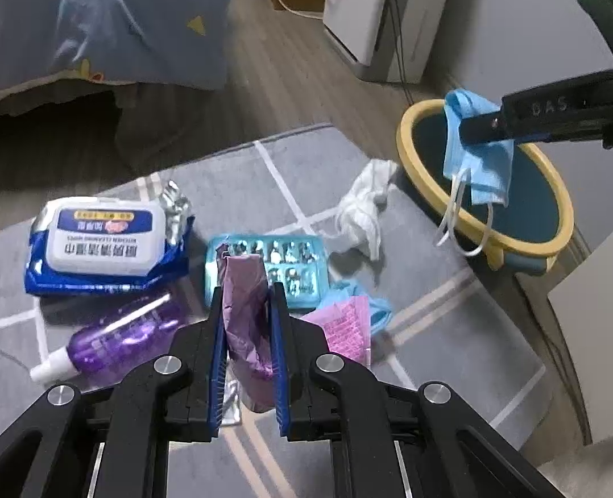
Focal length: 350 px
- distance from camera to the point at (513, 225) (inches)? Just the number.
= 18.7
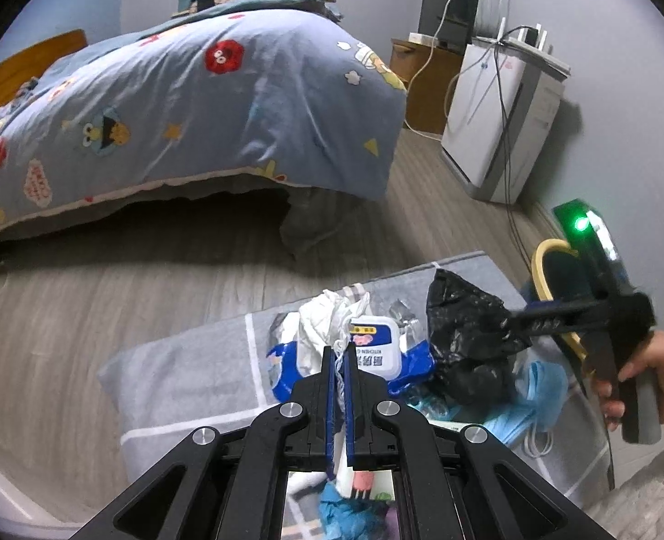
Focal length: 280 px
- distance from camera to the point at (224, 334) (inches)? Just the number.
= 10.9
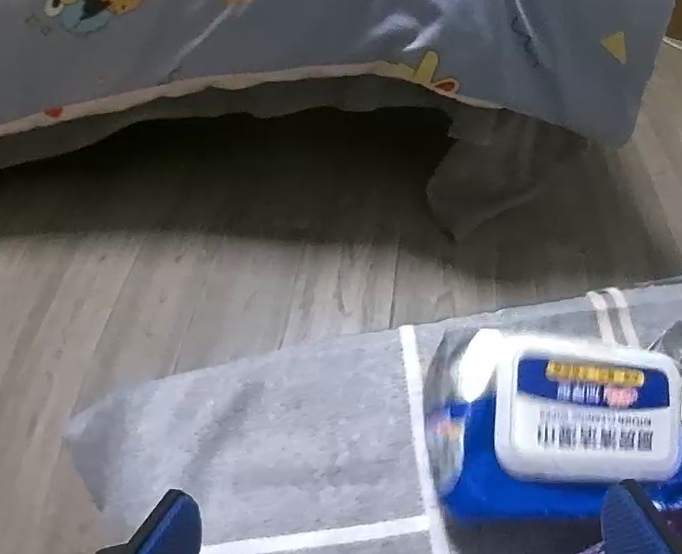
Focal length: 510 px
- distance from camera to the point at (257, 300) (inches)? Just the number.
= 23.4
